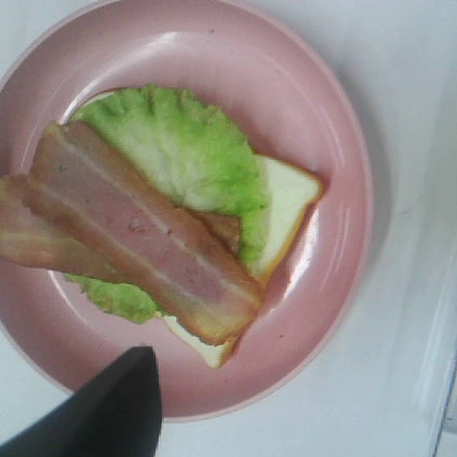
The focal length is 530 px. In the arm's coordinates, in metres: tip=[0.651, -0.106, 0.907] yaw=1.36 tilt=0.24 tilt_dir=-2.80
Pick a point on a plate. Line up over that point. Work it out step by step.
Plate: pixel (223, 50)
Going straight down, the gripper lands at: (333, 253)
Gap right in the image ≈ -0.059 m
Gap up in the image ≈ 0.100 m
Image right, in the arm's axes = (cos(yaw), sin(yaw)) = (cos(1.36), sin(1.36)) = (0.209, 0.978)
Image up, in the arm's axes = (-sin(yaw), cos(yaw)) = (-0.978, 0.209)
Move = gap right · image right + gap up · image up = -0.059 · (0.209, 0.978) + 0.100 · (-0.978, 0.209) = (-0.110, -0.037) m
New position = tip + move = (0.651, -0.106) + (-0.110, -0.037) = (0.541, -0.143) m
Length of the move = √((-0.110)² + (-0.037)²) = 0.116 m
Lined up already (within 0.02 m)? 0.116 ≥ 0.02, so no
